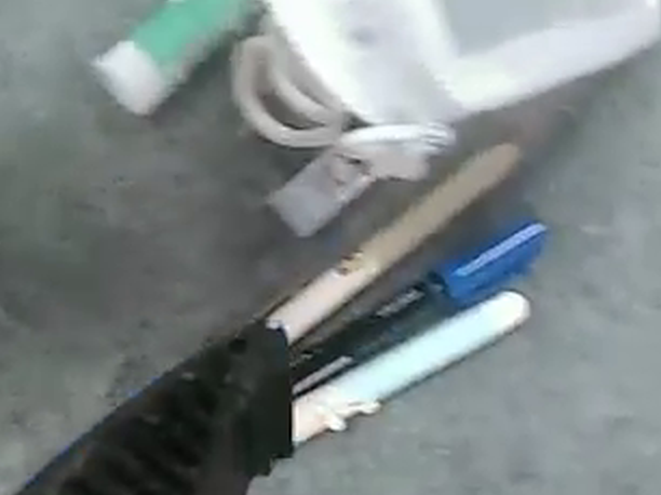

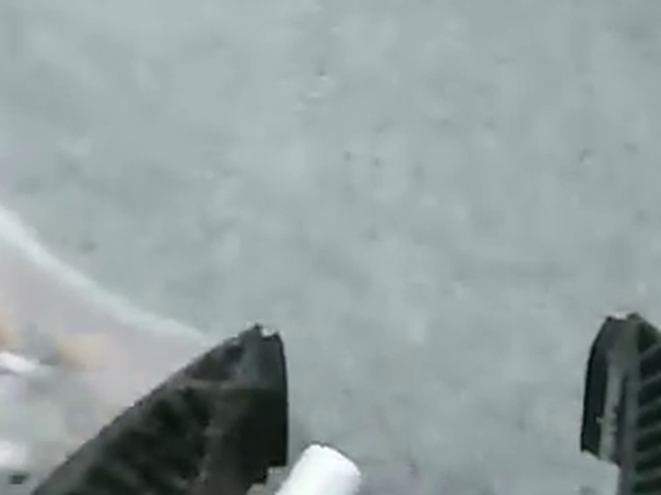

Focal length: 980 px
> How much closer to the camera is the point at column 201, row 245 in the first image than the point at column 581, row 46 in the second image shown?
5.2 inches
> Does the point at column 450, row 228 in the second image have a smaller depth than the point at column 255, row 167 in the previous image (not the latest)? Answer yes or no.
No
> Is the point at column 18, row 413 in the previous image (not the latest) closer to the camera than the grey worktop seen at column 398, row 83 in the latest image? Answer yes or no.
Yes
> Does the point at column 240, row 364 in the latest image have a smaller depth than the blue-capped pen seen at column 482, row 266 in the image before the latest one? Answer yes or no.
Yes
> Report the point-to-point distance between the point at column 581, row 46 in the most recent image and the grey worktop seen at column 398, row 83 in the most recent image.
3.6 inches
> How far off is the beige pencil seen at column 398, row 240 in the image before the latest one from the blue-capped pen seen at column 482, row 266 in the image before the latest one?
1.2 inches
